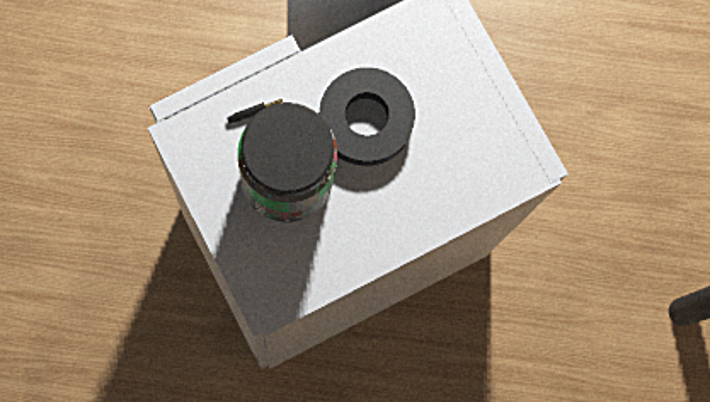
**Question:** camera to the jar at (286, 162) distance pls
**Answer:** 92 centimeters

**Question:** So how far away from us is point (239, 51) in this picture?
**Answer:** 144 centimeters

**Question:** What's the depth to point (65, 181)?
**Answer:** 141 centimeters

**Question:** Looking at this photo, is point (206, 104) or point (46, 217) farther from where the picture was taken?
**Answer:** point (46, 217)

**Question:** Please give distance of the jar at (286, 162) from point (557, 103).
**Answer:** 59 centimeters

